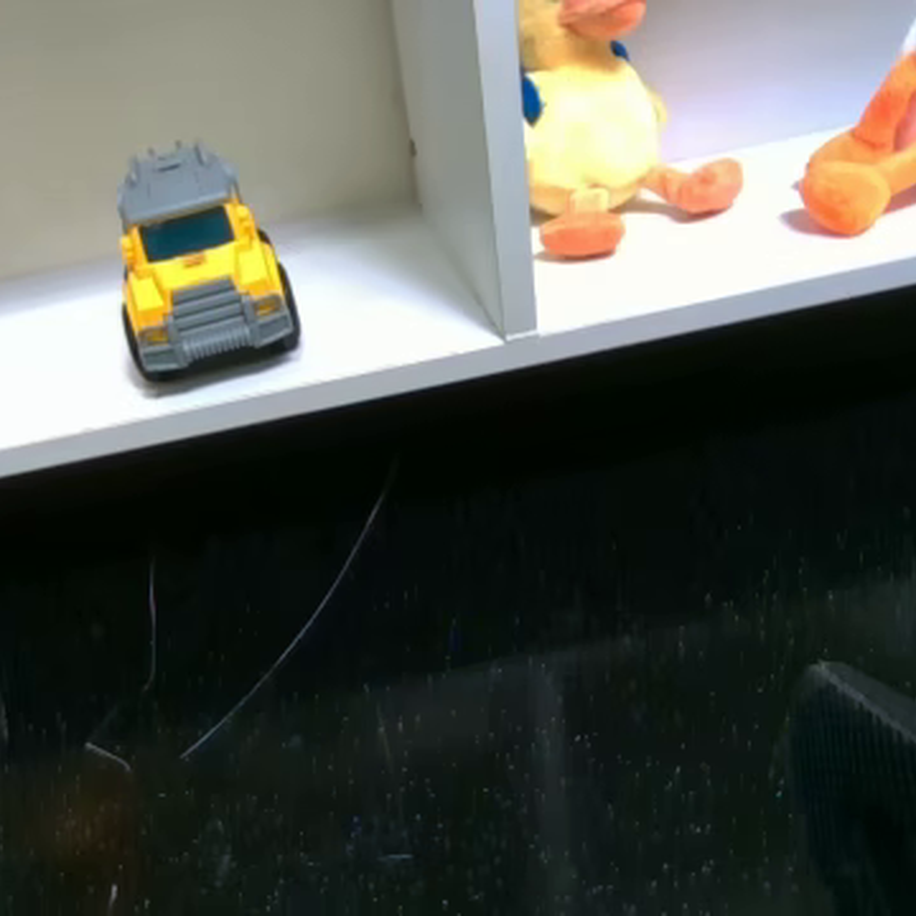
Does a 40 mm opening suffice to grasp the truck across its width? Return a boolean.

False

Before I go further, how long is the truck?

About 81 mm.

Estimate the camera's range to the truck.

About 286 mm.

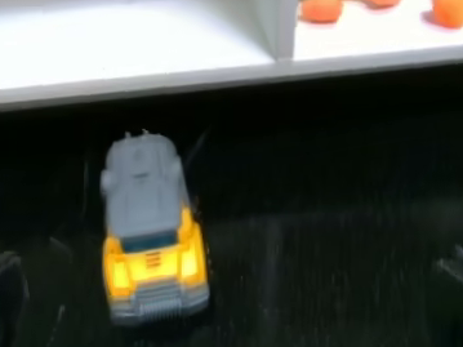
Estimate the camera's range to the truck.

About 227 mm.

